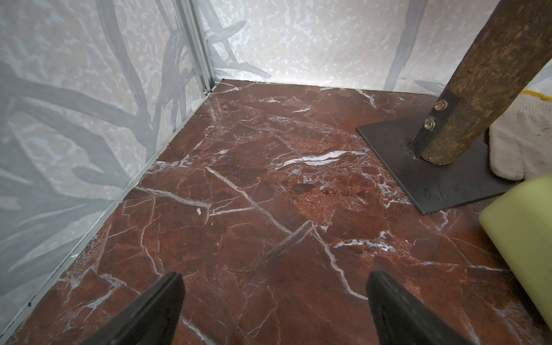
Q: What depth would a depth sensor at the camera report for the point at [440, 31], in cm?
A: Somewhere near 31.3 cm.
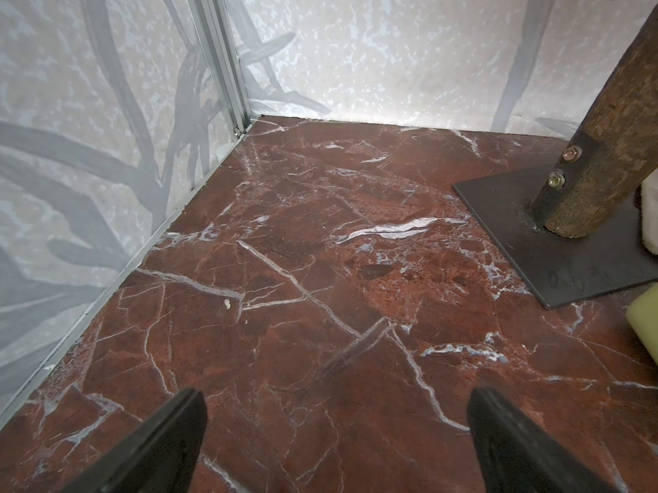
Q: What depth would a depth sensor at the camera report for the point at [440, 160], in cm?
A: Somewhere near 32.1 cm.
